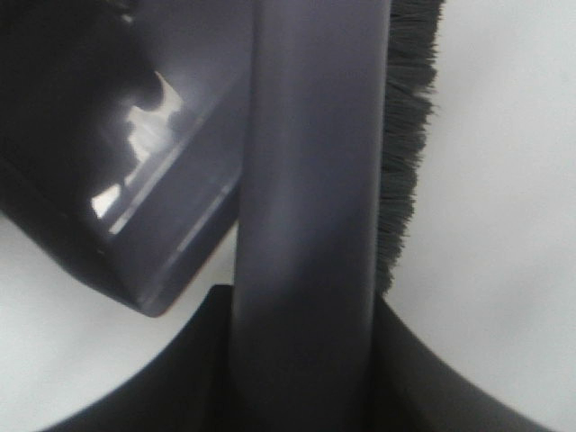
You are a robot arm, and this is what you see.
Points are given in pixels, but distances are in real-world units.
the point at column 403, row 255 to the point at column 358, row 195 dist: 10.3 cm
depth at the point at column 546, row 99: 18.5 cm
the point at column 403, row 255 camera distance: 18.6 cm
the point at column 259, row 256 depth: 8.9 cm
